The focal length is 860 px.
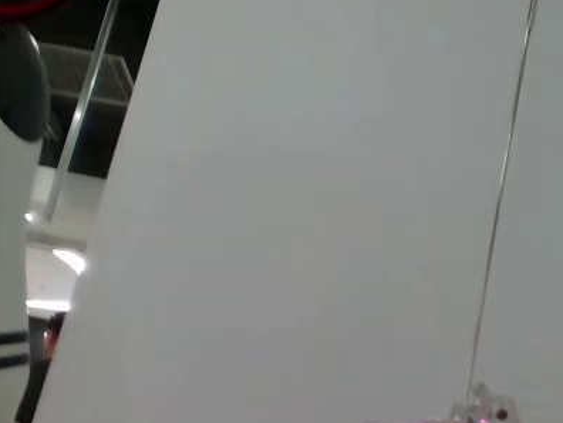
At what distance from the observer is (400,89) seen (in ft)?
2.941

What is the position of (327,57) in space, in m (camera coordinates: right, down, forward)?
(0.048, -0.161, 0.906)

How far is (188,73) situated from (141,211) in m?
0.158

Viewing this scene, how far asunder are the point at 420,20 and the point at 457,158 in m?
0.156

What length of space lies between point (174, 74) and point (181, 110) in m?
0.041

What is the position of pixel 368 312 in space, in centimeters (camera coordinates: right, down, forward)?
(8.4, 9.7, 82.8)

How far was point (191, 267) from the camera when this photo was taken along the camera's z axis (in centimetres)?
84.0

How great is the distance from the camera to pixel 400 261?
84.4 centimetres

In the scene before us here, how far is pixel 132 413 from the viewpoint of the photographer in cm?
79.5

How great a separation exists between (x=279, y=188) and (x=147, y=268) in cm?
15.4

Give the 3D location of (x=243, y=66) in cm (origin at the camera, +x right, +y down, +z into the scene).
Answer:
(-4.0, -15.3, 90.5)

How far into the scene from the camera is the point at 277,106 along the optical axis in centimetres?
89.2

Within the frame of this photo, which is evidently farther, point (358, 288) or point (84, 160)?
point (84, 160)

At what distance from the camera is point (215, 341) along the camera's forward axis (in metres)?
0.818

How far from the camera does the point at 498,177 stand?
0.871 meters

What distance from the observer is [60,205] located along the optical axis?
437.3 cm

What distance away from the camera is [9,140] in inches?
17.65

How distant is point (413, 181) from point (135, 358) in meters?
0.324

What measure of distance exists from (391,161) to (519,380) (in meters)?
0.244

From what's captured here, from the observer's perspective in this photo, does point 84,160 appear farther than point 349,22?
Yes
